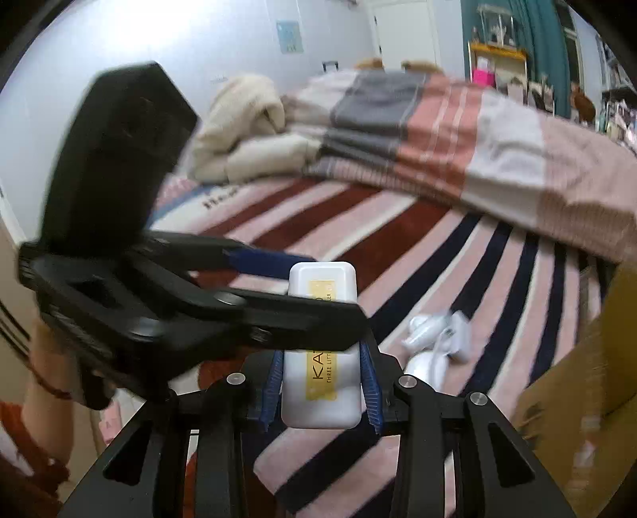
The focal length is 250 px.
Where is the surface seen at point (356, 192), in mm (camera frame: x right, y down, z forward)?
(85, -173, 514)

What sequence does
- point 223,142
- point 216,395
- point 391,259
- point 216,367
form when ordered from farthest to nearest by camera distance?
point 223,142
point 391,259
point 216,367
point 216,395

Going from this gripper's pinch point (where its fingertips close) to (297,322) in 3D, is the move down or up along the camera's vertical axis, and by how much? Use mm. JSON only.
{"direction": "up", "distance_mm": 24}

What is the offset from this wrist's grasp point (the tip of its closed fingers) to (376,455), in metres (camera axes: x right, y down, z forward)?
(0.052, 0.130, 0.043)

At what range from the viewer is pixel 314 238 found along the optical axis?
0.41 metres

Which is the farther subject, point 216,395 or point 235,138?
point 235,138

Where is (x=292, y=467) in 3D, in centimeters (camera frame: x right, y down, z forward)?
(-2.3, 18.1, 17.3)

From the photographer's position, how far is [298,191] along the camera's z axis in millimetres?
549

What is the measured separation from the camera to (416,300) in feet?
0.96

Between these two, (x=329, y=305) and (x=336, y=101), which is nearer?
(x=329, y=305)

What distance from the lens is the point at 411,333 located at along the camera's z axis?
0.24 meters

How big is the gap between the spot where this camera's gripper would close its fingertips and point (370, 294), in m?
0.19

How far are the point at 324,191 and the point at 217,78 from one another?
1973mm

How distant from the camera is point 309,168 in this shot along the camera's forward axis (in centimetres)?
57.7

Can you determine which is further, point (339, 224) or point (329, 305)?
point (339, 224)

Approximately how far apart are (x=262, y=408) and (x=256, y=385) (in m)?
0.01

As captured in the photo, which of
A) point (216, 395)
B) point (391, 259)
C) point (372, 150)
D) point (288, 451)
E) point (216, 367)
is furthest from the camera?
point (372, 150)

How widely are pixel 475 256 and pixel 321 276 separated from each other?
1.095ft

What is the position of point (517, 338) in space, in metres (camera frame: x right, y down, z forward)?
(0.249, 0.084, 0.221)

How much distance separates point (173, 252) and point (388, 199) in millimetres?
453

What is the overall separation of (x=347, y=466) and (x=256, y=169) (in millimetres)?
657

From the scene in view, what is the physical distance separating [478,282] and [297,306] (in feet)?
1.09

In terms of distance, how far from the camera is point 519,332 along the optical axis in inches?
8.89

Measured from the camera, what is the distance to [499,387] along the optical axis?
188mm

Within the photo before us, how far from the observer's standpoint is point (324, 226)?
430 mm

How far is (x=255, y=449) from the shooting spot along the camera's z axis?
0.19 m

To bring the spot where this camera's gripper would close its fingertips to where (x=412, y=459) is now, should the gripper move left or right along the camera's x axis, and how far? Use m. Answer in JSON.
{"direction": "right", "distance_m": 0.022}
